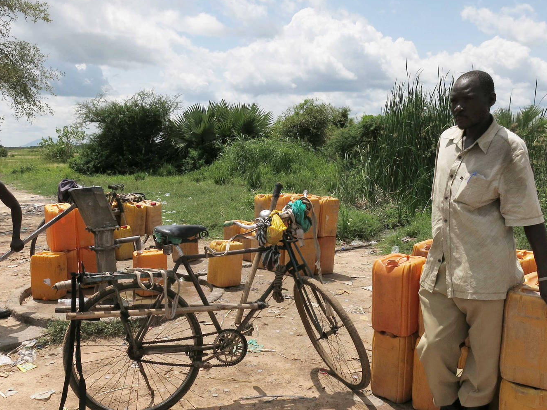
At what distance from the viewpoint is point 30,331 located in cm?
467

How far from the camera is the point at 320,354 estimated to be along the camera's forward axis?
3.86 meters

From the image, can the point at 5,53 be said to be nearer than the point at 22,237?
No

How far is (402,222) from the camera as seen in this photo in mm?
9514

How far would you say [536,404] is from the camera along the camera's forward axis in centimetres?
268

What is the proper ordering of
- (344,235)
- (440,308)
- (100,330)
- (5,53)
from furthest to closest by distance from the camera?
(5,53)
(344,235)
(100,330)
(440,308)

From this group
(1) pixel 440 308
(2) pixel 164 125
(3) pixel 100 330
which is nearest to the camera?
(1) pixel 440 308

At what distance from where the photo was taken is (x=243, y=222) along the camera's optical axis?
5454 mm

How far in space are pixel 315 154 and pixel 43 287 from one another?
13.3 meters

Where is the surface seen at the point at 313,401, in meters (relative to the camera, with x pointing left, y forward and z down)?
(-0.27, 3.58, 1.34)

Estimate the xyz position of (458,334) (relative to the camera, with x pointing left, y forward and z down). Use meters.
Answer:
(-1.03, 2.93, 0.72)

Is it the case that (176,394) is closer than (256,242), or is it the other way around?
(176,394)

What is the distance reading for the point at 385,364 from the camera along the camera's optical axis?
3462 mm

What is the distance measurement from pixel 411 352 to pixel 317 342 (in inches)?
28.4

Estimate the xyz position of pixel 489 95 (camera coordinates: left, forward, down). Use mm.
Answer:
(-1101, 2746, -556)

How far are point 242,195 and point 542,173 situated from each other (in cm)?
649

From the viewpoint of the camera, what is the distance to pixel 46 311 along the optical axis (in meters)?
5.08

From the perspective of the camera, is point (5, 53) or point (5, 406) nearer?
point (5, 406)

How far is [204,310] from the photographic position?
3.43 m

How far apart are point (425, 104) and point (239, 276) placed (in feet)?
19.0

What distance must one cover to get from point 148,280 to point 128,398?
2.96 feet

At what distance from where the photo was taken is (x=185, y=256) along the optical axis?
333cm

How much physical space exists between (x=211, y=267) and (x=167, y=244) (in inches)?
95.3
